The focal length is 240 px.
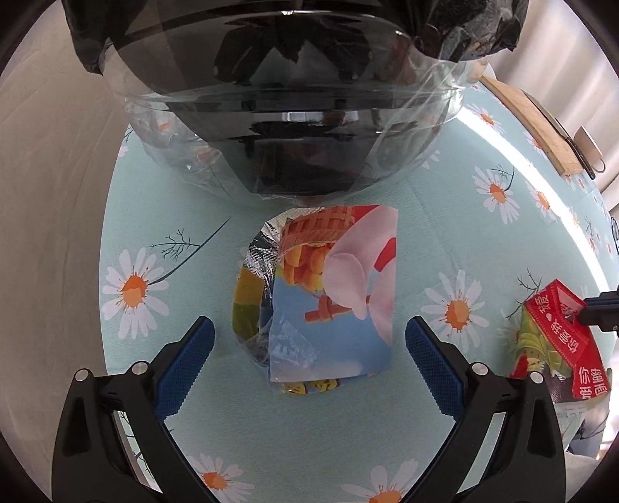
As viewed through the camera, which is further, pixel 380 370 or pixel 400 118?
pixel 380 370

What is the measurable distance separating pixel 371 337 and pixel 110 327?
0.528 feet

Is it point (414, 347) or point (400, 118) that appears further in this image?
point (414, 347)

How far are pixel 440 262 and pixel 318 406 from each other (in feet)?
0.371

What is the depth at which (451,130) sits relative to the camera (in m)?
0.196

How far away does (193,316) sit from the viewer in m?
0.119

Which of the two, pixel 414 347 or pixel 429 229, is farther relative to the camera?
pixel 429 229

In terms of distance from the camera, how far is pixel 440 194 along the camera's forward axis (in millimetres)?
159

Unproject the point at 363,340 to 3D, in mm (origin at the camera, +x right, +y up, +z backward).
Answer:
(25, -41, -103)

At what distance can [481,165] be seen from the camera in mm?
179

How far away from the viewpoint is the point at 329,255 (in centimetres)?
10.2

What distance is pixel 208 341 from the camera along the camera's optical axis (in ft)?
0.342

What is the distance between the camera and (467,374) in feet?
0.204

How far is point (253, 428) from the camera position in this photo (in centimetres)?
9.8

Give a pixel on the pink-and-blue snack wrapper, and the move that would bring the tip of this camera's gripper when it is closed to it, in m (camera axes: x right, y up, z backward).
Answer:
[332, 286], offset (0.011, 0.019, 0.027)

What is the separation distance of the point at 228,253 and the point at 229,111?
3.41 inches

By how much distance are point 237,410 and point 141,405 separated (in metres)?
0.068

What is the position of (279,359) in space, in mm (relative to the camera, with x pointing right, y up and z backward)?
(-11, -42, -86)
